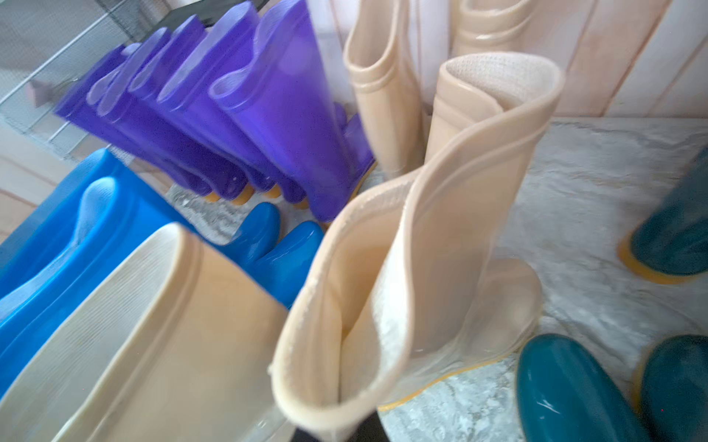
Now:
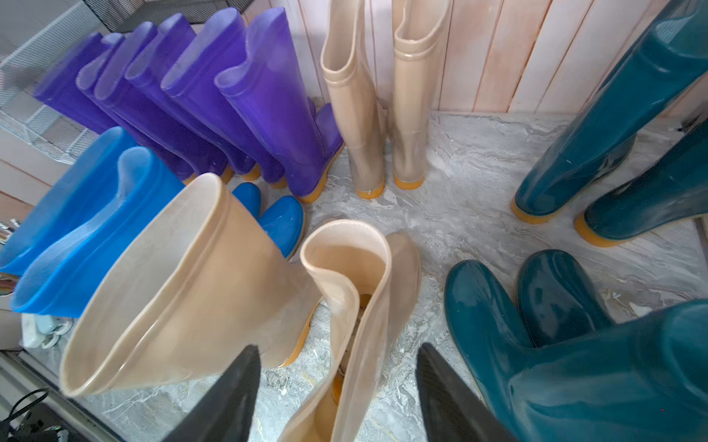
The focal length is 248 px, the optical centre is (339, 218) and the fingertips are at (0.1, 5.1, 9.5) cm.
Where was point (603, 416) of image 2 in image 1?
out of view
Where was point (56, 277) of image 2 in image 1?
out of view
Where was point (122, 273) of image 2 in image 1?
[46, 370]
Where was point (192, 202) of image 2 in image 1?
[151, 262]
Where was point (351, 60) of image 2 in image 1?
[389, 52]
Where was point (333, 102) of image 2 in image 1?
[362, 111]
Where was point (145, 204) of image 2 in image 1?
[109, 250]
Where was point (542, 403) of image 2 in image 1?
out of view
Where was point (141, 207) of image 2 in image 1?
[104, 255]
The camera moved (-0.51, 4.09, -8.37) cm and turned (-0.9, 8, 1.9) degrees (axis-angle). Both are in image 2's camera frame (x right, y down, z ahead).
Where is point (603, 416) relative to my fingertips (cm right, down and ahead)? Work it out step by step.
Match in image 1: out of view, so can't triangulate
Depth ≈ 15.1 cm
Right of the camera ≈ 16.1 cm
Down from the camera ≈ 11.3 cm
From the fingertips = (right, down, depth) - fingertips = (16.1, 11.3, 15.1) - (0.1, 5.1, 9.5) = (16.0, 6.2, 5.6) cm
Between the fingers? no
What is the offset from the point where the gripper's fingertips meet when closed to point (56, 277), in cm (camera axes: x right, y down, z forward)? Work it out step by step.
Match in image 1: out of view, so can't triangulate
Depth ≈ 20.3 cm
Right of the camera ≈ -23.3 cm
Down from the camera ≈ 4.6 cm
From the fingertips = (right, down, depth) - fingertips = (-23.3, 4.6, 20.3) - (0.1, 5.1, 9.5) = (-23.4, -0.5, 10.8) cm
Between the fingers? no
